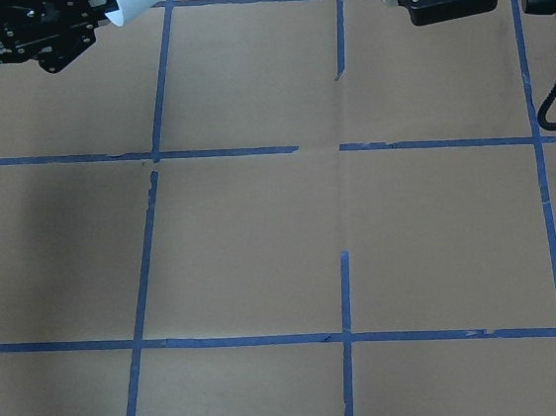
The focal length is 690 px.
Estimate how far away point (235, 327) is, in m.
0.796
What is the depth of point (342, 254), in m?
0.827
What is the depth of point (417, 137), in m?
0.884
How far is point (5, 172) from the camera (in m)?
0.899
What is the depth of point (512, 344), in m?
0.770
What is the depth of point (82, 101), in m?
0.935
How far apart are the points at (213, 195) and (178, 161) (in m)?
0.068
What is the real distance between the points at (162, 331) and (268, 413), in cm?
15.5
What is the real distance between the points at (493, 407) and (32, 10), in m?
0.598
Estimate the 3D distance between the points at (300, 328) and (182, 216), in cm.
20.3
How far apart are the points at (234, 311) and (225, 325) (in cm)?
1.9
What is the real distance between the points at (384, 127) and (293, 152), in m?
0.122
